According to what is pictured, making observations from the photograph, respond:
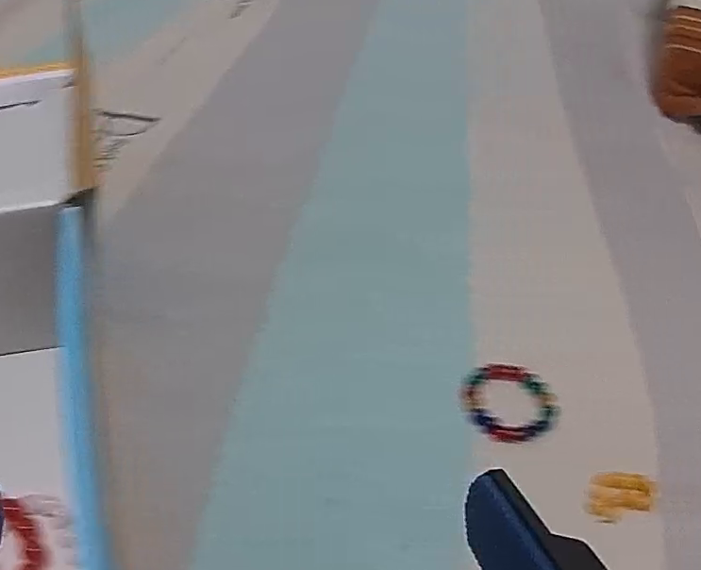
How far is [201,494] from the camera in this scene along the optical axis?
302 millimetres

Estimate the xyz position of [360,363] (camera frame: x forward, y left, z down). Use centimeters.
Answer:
(38.4, -0.7, 5.2)

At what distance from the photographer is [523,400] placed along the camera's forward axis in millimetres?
382

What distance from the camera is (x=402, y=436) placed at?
0.35 m

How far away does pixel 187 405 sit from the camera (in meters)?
0.34

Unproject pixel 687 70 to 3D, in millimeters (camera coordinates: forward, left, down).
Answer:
(742, -530, -326)

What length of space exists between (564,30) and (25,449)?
3.290ft

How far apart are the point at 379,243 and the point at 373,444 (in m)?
0.19

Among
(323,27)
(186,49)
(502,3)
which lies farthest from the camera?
(502,3)

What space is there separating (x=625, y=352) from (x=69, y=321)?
0.40 m

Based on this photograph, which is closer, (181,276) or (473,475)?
(473,475)

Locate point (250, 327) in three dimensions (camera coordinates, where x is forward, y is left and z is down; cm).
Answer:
(39.1, 6.8, 2.9)

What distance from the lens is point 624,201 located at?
0.60 meters

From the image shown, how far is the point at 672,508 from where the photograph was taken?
1.108ft

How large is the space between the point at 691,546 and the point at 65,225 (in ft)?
1.44

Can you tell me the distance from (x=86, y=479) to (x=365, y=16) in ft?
2.66

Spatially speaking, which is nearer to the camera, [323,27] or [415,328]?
[415,328]

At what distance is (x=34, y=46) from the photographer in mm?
681

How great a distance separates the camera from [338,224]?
486 millimetres

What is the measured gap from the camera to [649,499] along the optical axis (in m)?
0.34

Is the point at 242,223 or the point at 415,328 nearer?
the point at 415,328

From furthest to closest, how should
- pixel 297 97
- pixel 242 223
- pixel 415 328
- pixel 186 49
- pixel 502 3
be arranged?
pixel 502 3
pixel 186 49
pixel 297 97
pixel 242 223
pixel 415 328

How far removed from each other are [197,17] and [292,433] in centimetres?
68.6
